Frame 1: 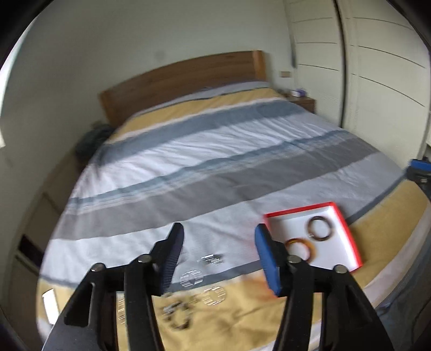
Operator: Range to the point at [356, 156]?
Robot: 53 cm.
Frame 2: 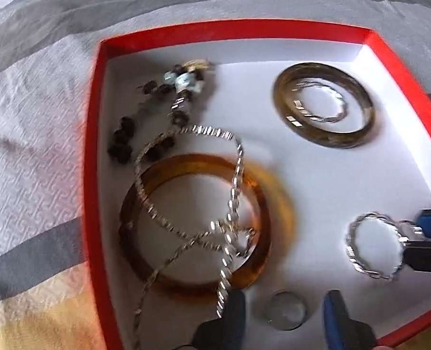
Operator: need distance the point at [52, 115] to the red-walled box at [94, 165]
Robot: 8 cm.
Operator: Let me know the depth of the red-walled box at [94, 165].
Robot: 13 cm.
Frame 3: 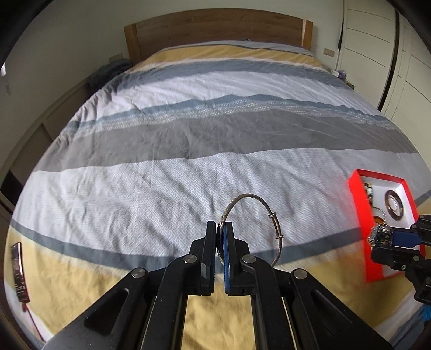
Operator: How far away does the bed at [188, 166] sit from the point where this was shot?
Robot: 29 cm.
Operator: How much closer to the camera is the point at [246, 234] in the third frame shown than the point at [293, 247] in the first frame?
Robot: 14 cm.
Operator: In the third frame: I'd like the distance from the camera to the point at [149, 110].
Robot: 44 cm.
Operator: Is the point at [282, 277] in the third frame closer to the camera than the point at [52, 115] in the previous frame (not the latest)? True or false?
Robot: True.
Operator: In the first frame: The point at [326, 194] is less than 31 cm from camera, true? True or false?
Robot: False.
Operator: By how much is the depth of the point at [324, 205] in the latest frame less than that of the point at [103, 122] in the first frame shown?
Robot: 125 cm.
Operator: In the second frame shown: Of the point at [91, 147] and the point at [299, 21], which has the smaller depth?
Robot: The point at [91, 147].
